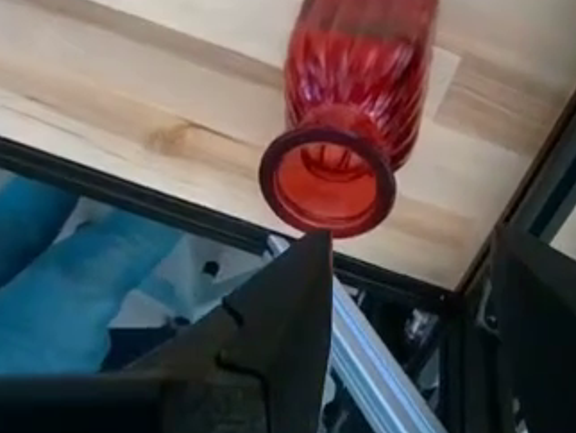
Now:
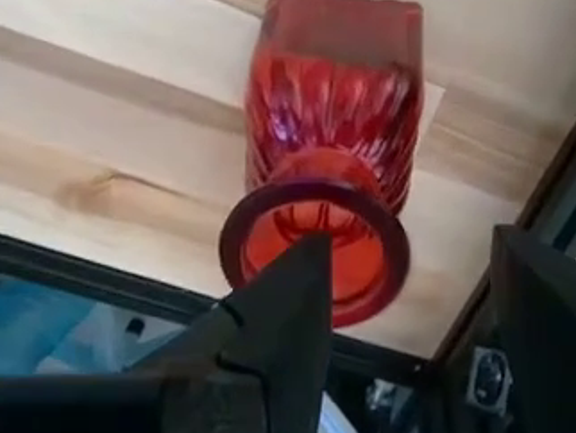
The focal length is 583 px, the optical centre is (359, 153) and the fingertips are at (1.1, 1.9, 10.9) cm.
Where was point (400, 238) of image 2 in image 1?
[392, 172]
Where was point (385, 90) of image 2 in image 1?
[392, 58]
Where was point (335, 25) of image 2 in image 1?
[362, 3]
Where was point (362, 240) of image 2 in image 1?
[365, 176]
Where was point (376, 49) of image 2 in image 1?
[393, 23]
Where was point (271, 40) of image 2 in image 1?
[308, 15]
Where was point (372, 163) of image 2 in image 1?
[375, 117]
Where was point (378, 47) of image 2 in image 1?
[395, 21]
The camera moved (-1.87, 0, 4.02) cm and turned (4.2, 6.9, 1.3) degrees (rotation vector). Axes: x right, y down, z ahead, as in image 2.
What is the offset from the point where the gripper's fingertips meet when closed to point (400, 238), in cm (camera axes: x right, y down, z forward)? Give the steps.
Match in image 1: (392, 172)
Lens distortion: small
Without the rotation = (392, 172) rotated by (-4.2, -6.9, -1.3) degrees = (323, 215)
Parallax in x = 323 - 400 = -77 px
Pixels from centre = 323 - 359 = -36 px
Depth = (focal length * move right - pixels from centre * move ahead) / parallax = (583 * (-1.87) - (-36) * 4.02) / (-77) = (-1090.21 - (-144.72)) / (-77) = -945.49 / (-77) = 12.3 cm
Right of the camera = (x - centre x) * depth / focal length = (400 - 359) * 12.3 / 583 = 0.9 cm
Down from the camera = (y - centre y) * depth / focal length = (238 - 153) * 12.3 / 583 = 1.8 cm
From the fingertips = (right, down, depth) - fingertips = (0.9, 1.8, 12.3) - (1.1, 1.9, 10.9) = (-0.2, -0.1, 1.4) cm
Would the fingertips close on that exact spot? maybe
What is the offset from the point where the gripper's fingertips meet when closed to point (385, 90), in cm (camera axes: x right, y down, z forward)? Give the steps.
Match in image 1: (392, 58)
Lens distortion: small
Without the rotation = (392, 58) rotated by (-4.2, -6.9, -1.3) degrees = (320, 102)
Parallax in x = 320 - 385 = -65 px
Pixels from centre = 320 - 359 = -39 px
Depth = (focal length * move right - pixels from centre * move ahead) / parallax = (583 * (-1.87) - (-39) * 4.02) / (-65) = (-1090.21 - (-156.78)) / (-65) = -933.43 / (-65) = 14.4 cm
Right of the camera = (x - centre x) * depth / focal length = (385 - 359) * 14.4 / 583 = 0.6 cm
Down from the camera = (y - centre y) * depth / focal length = (90 - 153) * 14.4 / 583 = -1.6 cm
From the fingertips = (right, down, depth) - fingertips = (0.6, -1.6, 14.4) - (1.1, 1.9, 10.9) = (-0.5, -3.5, 3.5) cm
Would the fingertips close on that exact spot? no
